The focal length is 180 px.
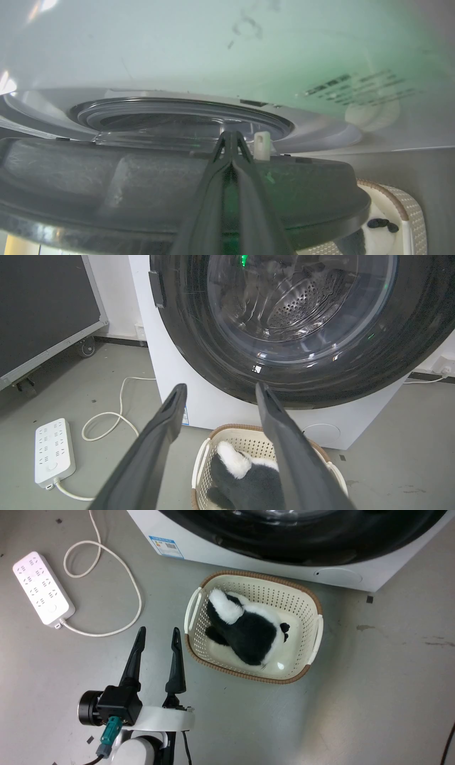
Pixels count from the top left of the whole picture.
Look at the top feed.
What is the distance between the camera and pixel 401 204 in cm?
27.9

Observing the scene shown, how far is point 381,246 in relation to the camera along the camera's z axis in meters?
0.330

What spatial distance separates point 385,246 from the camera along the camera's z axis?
0.328 metres

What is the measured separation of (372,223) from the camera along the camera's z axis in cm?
34.2

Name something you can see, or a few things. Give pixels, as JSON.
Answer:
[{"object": "white latch hook", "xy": [262, 145]}]

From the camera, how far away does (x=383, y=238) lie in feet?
1.086

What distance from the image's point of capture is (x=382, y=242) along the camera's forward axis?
330 millimetres

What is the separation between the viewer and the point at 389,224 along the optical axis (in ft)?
1.097

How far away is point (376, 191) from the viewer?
31.8cm
